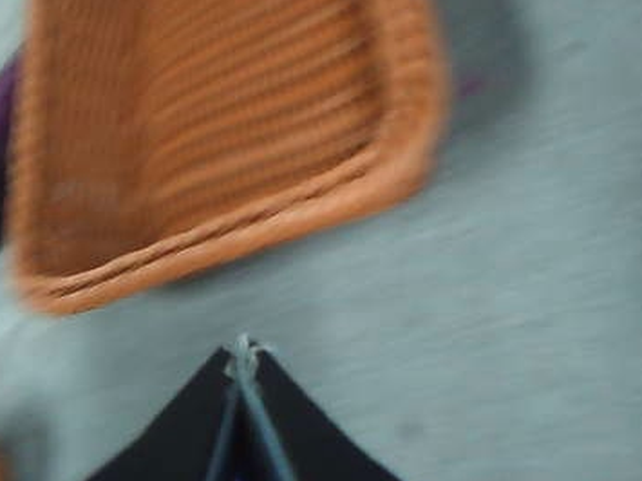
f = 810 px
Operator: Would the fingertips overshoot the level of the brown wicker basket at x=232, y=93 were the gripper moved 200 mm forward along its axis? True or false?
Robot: false
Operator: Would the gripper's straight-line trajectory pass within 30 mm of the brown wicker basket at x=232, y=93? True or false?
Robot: true
